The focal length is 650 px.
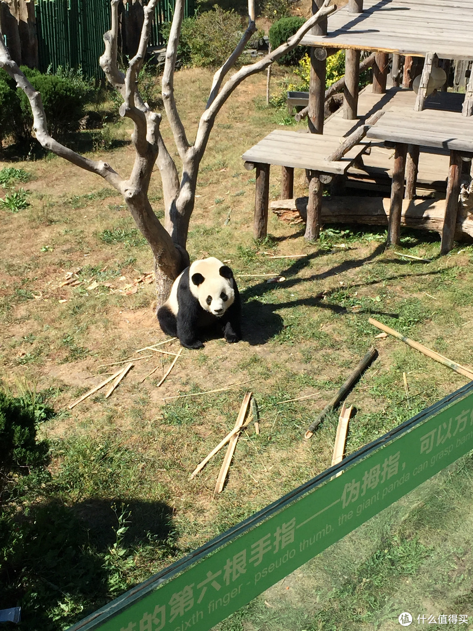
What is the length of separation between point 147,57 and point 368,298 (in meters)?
12.5

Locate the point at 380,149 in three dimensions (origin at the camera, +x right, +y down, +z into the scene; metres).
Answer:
(2.52, -2.90, 11.30)

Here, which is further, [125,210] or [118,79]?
[125,210]

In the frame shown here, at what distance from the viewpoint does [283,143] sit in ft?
30.5

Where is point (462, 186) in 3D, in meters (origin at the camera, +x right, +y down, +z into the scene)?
(2.93, -1.68, 8.39)

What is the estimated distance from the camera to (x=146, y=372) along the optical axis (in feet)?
21.6

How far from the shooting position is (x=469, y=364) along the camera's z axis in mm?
6309

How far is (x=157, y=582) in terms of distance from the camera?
2.12 metres

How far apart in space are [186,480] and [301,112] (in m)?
7.40

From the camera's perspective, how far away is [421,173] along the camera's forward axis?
10211 mm

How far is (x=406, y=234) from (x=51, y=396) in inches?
220

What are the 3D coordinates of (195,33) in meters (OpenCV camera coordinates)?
(-1.07, -7.47, 17.09)

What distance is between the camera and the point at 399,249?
28.9 ft

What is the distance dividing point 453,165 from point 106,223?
524cm

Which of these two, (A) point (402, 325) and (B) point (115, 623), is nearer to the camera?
(B) point (115, 623)

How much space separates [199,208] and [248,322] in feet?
12.6

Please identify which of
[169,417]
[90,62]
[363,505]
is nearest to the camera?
[363,505]

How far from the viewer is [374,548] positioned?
3268mm

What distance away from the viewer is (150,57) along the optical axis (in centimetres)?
1730

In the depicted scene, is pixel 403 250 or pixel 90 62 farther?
pixel 90 62

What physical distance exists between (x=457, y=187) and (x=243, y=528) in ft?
23.2

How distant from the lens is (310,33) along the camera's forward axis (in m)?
8.84

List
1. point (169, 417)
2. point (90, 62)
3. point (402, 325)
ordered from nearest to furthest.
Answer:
1. point (169, 417)
2. point (402, 325)
3. point (90, 62)
